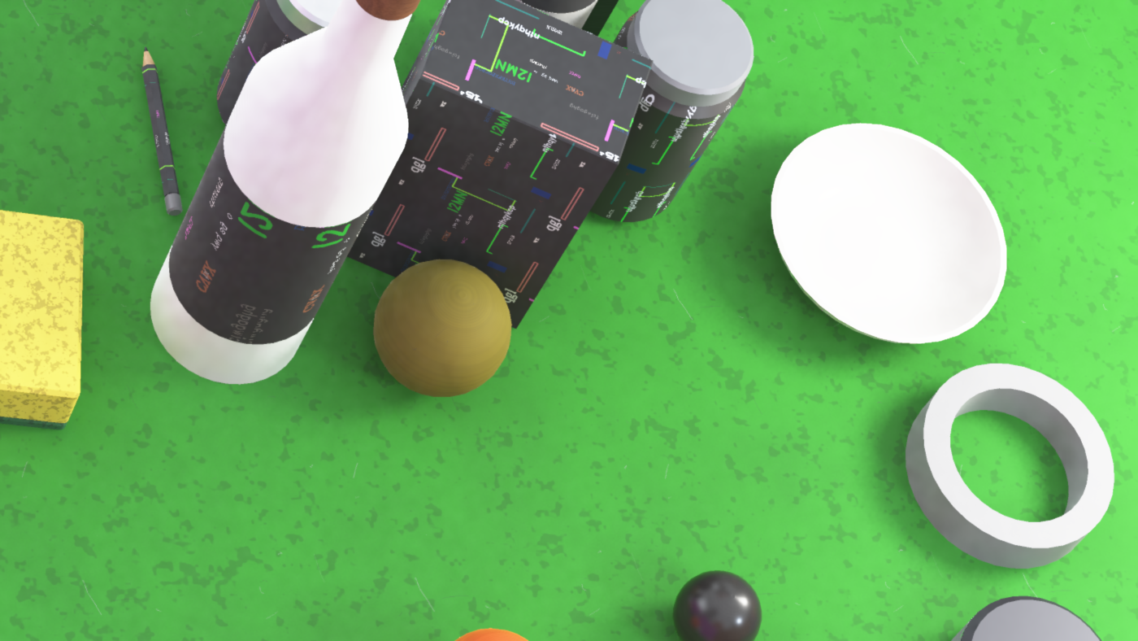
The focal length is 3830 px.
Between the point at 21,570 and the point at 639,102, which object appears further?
the point at 639,102

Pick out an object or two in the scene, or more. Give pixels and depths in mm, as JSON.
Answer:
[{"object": "box", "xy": [502, 146], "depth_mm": 1787}]

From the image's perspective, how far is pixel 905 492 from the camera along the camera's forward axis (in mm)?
1931

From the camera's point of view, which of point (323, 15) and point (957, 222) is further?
point (957, 222)

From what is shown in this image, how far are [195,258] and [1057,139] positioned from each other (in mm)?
535

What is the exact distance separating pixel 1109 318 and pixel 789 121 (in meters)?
0.199

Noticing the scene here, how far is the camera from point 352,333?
187.4 centimetres

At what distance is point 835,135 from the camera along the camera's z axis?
6.534 feet

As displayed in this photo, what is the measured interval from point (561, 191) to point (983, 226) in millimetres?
295

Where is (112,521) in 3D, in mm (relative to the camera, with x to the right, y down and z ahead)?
(-212, 93, 1783)

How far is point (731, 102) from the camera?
1880 mm

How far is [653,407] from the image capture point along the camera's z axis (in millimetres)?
1908

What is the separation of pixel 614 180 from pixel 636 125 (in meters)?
0.048

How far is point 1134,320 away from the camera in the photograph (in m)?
2.031

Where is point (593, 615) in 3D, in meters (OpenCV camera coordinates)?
(0.012, 0.142, 1.839)

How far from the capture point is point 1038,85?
82.29 inches

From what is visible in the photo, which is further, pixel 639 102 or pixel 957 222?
pixel 957 222

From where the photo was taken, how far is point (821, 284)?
6.470 ft
